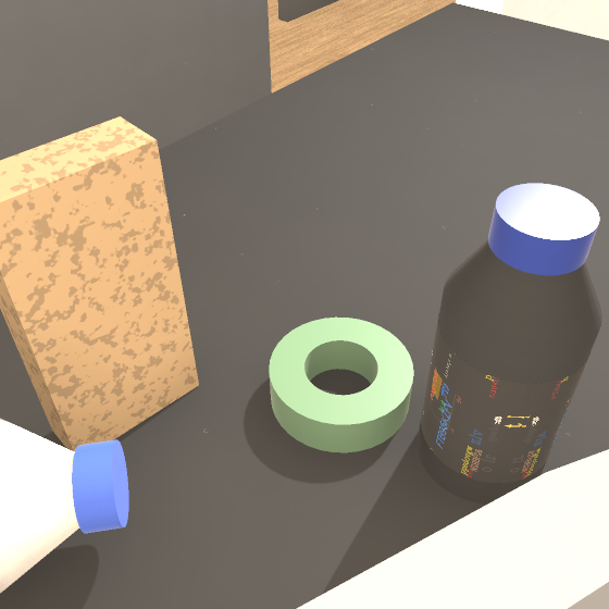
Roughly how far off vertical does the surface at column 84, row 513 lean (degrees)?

22 deg

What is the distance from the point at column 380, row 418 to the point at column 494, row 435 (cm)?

5 cm

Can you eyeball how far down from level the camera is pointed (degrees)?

42 deg

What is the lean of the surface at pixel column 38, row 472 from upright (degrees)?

56 deg

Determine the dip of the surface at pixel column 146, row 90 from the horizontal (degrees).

90 deg

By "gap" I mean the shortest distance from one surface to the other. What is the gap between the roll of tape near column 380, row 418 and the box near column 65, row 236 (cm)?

3 cm

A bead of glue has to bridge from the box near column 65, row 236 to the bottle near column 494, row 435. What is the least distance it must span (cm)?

10 cm

